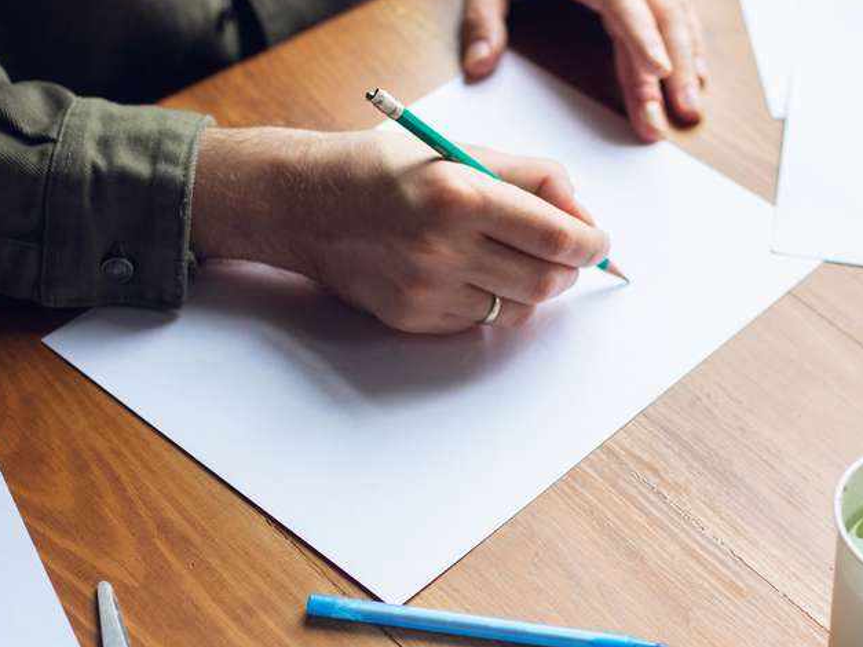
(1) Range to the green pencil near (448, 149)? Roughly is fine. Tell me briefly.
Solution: The z-distance from the camera to the green pencil near (448, 149) is 80 cm.
